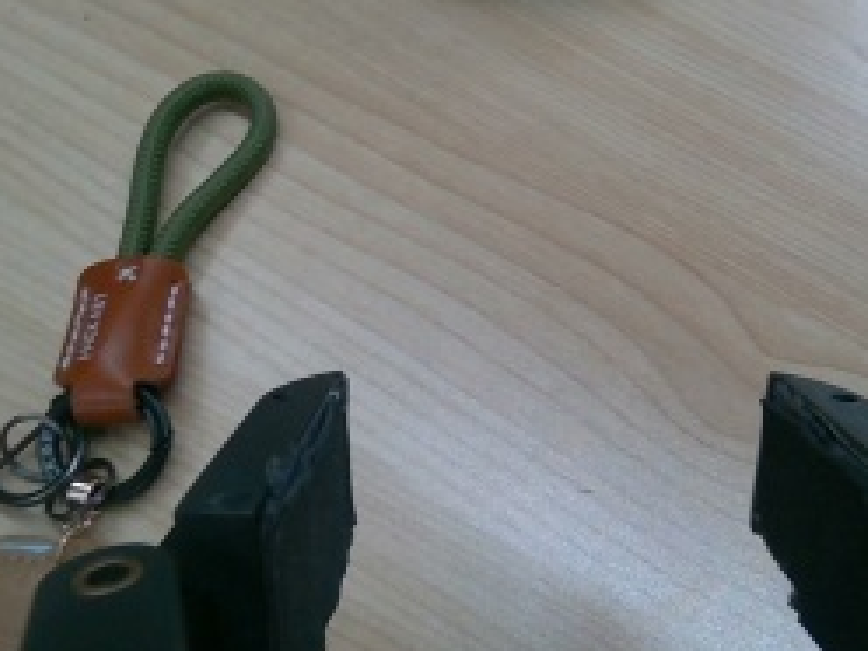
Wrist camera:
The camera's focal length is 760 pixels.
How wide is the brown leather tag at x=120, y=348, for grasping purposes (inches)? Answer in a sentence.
The brown leather tag at x=120, y=348 is roughly 0.9 in across.
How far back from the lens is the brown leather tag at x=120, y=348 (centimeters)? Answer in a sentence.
The camera is separated from the brown leather tag at x=120, y=348 by 16.4 cm.
